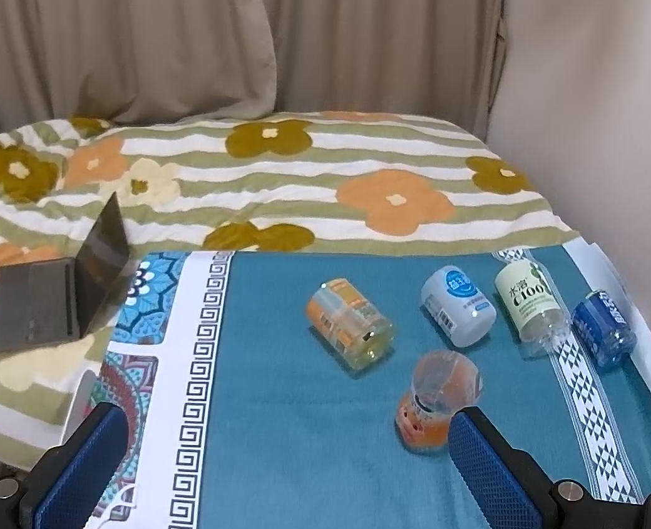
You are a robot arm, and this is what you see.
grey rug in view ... no
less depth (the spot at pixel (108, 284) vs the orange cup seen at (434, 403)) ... the orange cup seen at (434, 403)
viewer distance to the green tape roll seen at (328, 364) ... green tape roll not found
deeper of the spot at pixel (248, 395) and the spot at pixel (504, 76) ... the spot at pixel (504, 76)
